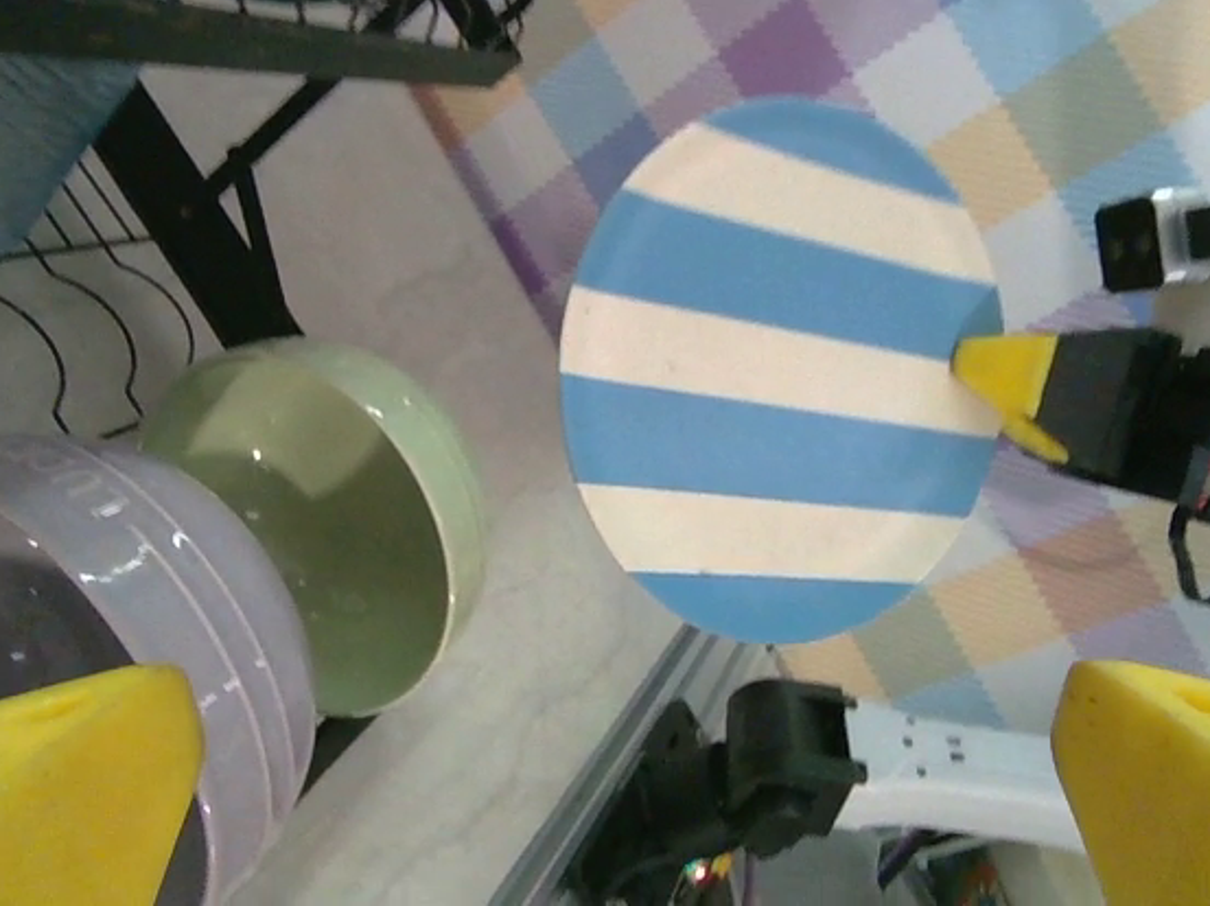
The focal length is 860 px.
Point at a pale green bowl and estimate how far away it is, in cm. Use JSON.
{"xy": [346, 469], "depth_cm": 38.7}
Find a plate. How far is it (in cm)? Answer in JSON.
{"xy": [777, 445], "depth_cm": 32.3}
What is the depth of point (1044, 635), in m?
0.77
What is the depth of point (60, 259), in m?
0.39
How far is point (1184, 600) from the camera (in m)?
0.73
